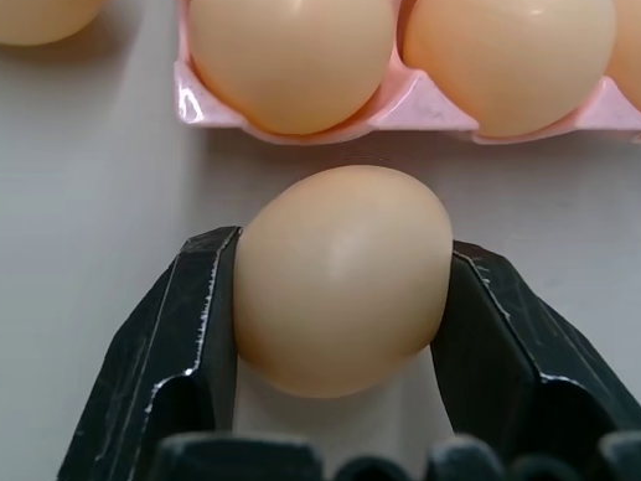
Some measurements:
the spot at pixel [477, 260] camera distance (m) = 0.084
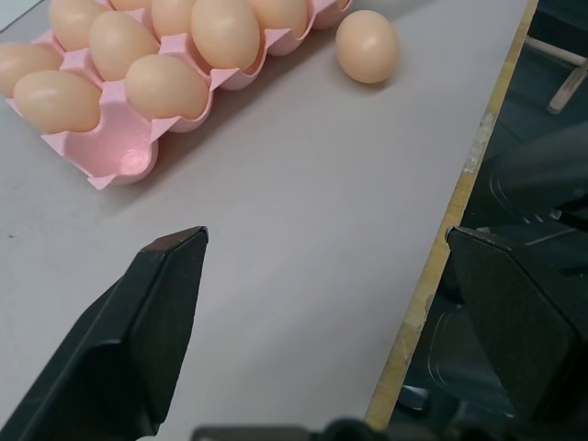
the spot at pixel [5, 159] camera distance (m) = 0.229
